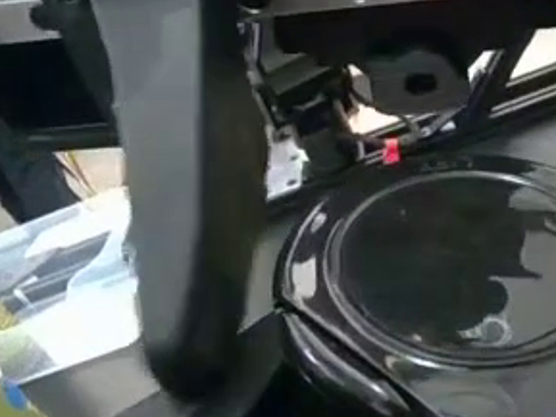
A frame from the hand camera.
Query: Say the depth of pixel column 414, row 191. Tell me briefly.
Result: The z-distance from the camera to pixel column 414, row 191 is 7.2 cm.
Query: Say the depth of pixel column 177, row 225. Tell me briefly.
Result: The z-distance from the camera to pixel column 177, row 225 is 7.2 cm.
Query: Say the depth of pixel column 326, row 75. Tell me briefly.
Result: The z-distance from the camera to pixel column 326, row 75 is 54.1 cm.
